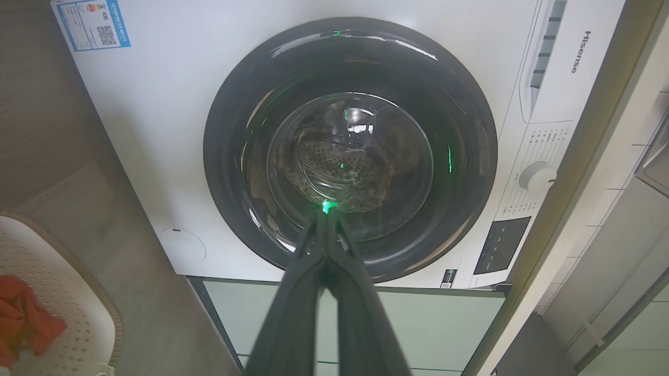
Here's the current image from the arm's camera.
**Question:** Measure how far the point at (227, 92) and the point at (51, 186) are from each other. Answer in cm.
**Answer:** 33.5

**Question:** Can you tell me which is farther away, the point at (497, 154) or the point at (402, 61)?
**Answer:** point at (497, 154)

**Question:** Range to the point at (109, 230) (cm)?
**Answer:** 53.0

**Question:** The point at (51, 186) is how far from the camera (cm)?
**Answer:** 41.9

**Question:** Less than 61 centimetres between the lens and the point at (227, 92)?
**Answer:** Yes

**Question:** Less than 20 centimetres between the lens and the point at (571, 132)?
**Answer:** No

**Question:** Please report the distance between the lens and the point at (225, 258). Answer in cm.
**Answer:** 64.6

